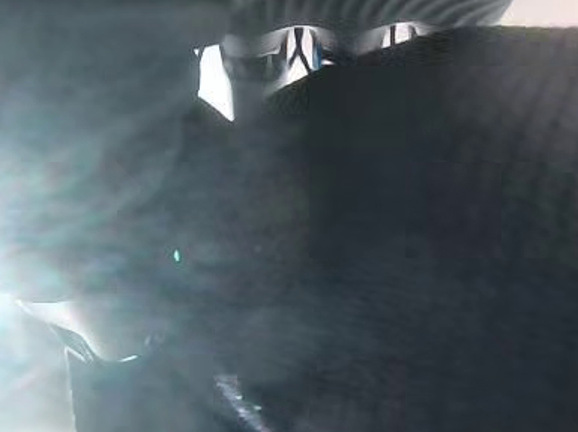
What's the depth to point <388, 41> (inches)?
Approximately 4.3 in
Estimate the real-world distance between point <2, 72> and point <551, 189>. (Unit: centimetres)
Approximately 8.0 cm
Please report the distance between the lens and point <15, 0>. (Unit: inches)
Approximately 2.6 in
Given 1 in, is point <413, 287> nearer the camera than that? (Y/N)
N
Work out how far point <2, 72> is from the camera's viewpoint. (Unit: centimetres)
Approximately 6.7 cm
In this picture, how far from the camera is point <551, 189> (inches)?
Approximately 2.8 in
